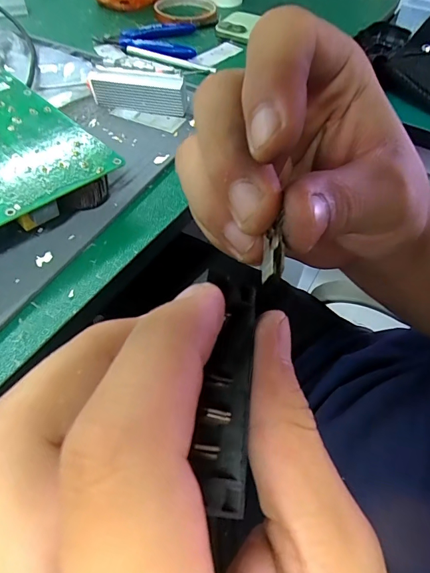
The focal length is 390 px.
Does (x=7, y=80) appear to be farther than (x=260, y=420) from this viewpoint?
Yes

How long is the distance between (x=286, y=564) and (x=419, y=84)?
474 millimetres

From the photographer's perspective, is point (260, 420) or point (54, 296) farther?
point (54, 296)

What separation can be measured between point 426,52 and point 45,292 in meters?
0.466

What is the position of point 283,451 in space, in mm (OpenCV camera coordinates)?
(16, 37, 89)

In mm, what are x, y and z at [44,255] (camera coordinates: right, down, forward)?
(-115, -21, 266)

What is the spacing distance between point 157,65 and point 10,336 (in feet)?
1.197

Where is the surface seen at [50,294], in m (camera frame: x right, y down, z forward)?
(-0.104, 0.005, 0.251)

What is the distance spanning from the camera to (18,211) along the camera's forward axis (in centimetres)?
24.7

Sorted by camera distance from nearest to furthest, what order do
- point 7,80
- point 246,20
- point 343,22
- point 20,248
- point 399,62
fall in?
point 20,248
point 7,80
point 399,62
point 246,20
point 343,22

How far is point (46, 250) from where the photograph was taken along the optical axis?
0.269 m

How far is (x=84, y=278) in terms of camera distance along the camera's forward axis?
0.260 metres

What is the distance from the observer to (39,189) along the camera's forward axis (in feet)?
0.851

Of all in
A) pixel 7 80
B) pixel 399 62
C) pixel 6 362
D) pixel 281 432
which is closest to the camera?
pixel 281 432

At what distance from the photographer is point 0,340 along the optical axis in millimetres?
230

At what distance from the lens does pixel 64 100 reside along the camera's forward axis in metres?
0.381

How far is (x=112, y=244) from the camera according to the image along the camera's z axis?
0.278m

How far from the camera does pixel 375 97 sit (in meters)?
0.141

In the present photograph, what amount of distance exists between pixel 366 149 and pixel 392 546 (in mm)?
209

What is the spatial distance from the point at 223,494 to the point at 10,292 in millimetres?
215

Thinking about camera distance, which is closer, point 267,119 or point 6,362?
point 267,119

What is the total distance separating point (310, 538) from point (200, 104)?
0.117 m

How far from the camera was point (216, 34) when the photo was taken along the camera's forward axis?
501 mm
